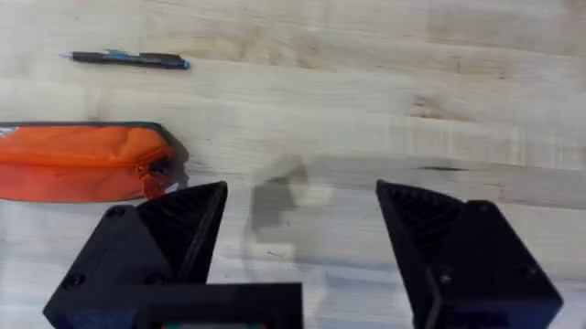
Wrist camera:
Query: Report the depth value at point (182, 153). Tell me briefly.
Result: Measured from the camera, point (182, 153) is 385 millimeters away.
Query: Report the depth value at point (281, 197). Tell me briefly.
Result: Measured from the camera, point (281, 197) is 384 millimeters away.
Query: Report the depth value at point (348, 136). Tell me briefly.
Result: Measured from the camera, point (348, 136) is 390 millimeters away.
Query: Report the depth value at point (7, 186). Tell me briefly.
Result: Measured from the camera, point (7, 186) is 319 millimeters away.
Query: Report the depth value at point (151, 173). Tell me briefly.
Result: Measured from the camera, point (151, 173) is 324 millimeters away.
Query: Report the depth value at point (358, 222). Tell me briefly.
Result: Measured from the camera, point (358, 222) is 384 millimeters away.
